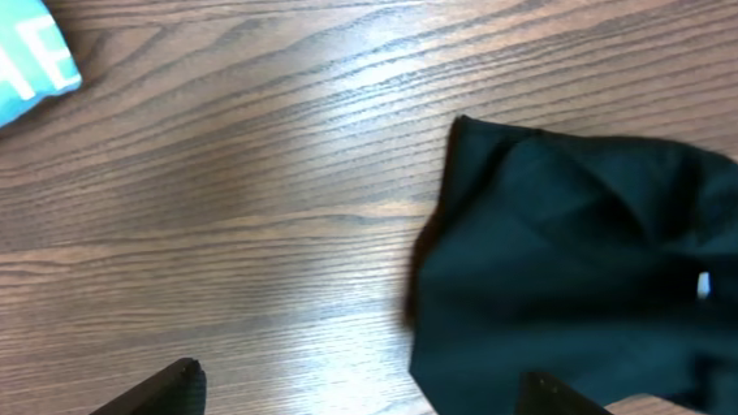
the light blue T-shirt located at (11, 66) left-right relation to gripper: left
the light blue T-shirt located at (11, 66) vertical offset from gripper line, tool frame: 57 millimetres up
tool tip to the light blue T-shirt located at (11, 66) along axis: 127 millimetres
